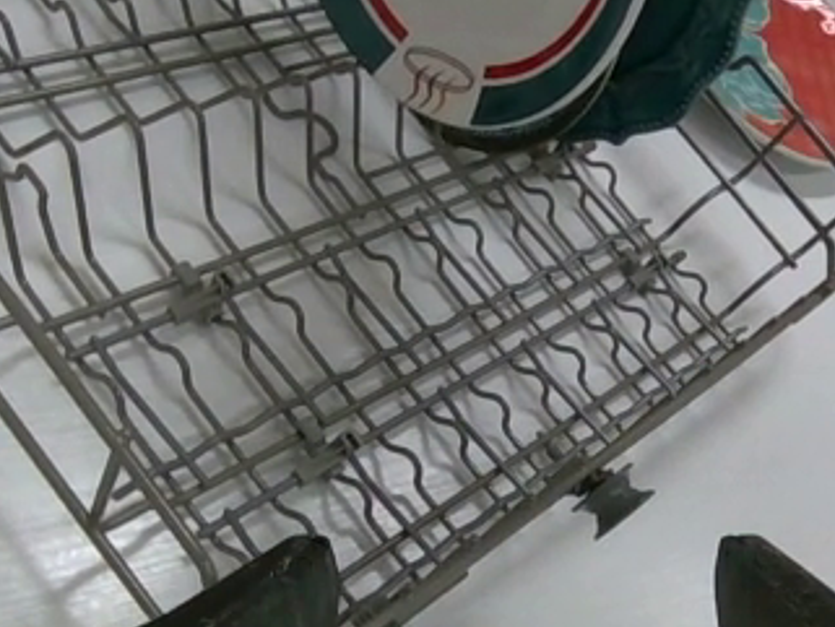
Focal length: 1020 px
**Question:** What is the current distance between the fingertips and the rack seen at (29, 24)? (Unit: cm)
**Answer:** 41.7 cm

